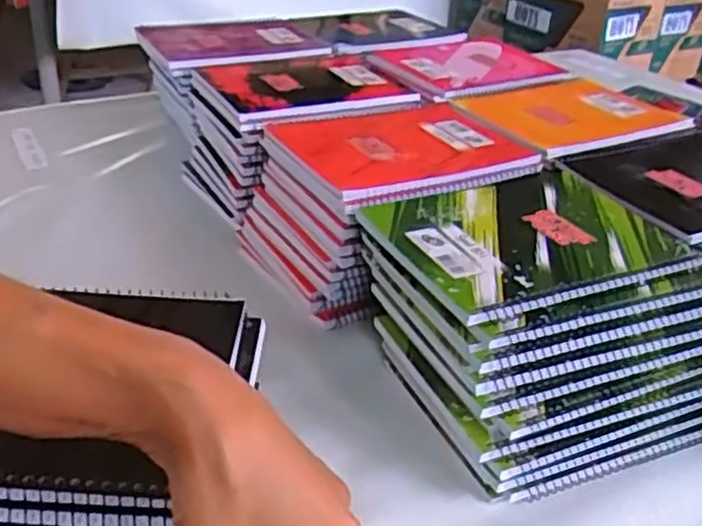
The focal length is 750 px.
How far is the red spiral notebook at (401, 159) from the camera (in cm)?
66.0
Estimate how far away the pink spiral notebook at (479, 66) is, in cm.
88.8
